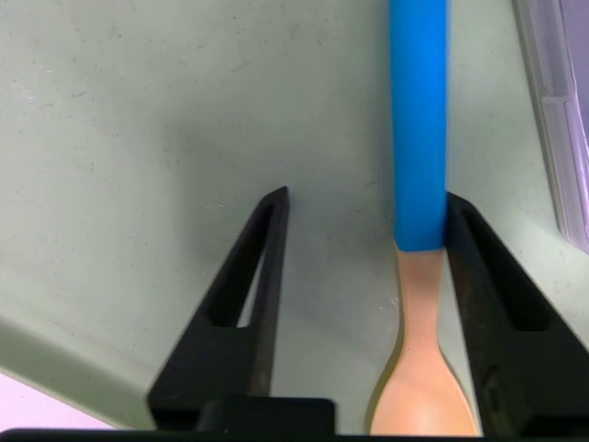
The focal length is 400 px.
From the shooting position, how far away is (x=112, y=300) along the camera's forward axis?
0.459 ft

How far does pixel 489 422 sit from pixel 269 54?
0.11 metres

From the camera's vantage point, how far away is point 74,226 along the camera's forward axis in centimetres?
13.2

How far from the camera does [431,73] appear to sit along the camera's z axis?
100 mm

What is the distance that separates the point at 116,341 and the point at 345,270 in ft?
0.28

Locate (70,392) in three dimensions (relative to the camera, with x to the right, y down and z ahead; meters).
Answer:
(-0.078, 0.060, 0.145)

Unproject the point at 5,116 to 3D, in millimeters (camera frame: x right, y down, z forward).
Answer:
(-84, -30, 123)

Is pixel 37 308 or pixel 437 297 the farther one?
pixel 37 308

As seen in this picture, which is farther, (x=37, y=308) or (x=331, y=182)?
(x=37, y=308)

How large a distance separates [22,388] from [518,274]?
0.17 metres

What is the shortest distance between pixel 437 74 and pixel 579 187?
5.0 cm

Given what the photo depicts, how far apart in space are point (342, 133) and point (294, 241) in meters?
0.04

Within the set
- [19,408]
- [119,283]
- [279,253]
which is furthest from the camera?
[19,408]

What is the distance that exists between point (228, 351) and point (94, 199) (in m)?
0.08

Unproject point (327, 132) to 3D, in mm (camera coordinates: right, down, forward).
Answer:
(10, -26, 117)

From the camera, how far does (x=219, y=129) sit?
119mm

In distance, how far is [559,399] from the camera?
63 millimetres

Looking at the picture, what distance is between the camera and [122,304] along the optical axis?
0.459 ft

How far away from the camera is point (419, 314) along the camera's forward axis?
0.12 m

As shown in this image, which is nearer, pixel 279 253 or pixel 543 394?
pixel 543 394

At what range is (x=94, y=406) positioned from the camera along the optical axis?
14.8 cm

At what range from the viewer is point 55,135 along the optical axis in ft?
0.41

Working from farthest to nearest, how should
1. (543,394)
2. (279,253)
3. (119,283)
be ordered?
(119,283) > (279,253) > (543,394)
